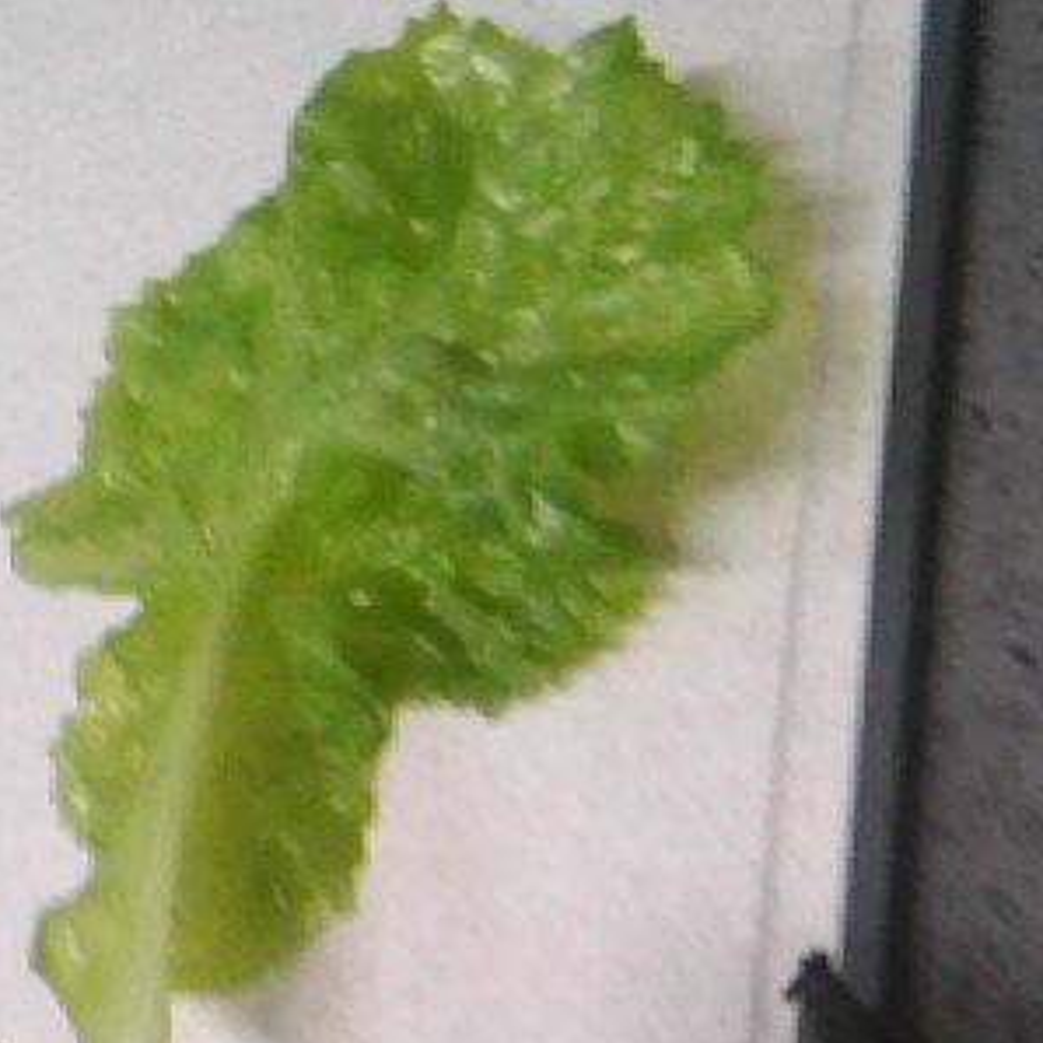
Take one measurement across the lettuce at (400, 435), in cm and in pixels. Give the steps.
Real size ≈ 14.2 cm
Opposite edges: (64, 812), (703, 98)
Size in the image = √((703 − 64)² + (812 − 98)²) = 958 px
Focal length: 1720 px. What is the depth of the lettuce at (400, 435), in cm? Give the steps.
Distance from the camera = focal length × real size / size in the image = 1720 × 14.2 / 958 = 25.5 cm
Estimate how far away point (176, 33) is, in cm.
33.1
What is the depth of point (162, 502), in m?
0.274
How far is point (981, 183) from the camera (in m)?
0.248
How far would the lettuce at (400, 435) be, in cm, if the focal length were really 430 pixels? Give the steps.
Distance from the camera = focal length × real size / size in the image = 430 × 14.2 / 958 = 6.4 cm
